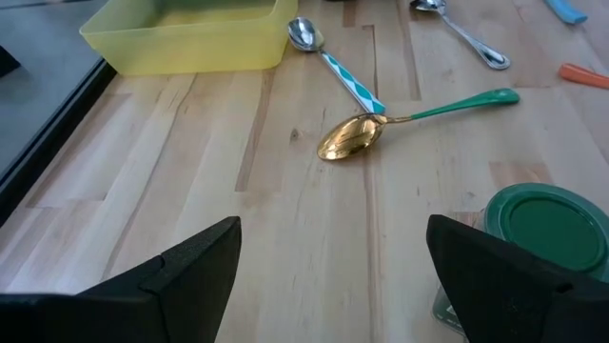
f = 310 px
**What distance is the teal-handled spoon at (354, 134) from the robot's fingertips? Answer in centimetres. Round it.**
18 cm.

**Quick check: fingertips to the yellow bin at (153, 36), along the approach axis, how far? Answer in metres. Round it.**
0.30 m.

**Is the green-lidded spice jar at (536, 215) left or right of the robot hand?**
Right.

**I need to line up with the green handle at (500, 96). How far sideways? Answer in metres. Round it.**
Right by 0.17 m.

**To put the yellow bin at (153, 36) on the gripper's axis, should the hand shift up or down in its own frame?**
Up.

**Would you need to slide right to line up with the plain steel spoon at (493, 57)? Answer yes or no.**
Yes.

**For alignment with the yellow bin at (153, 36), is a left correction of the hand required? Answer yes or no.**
Yes.

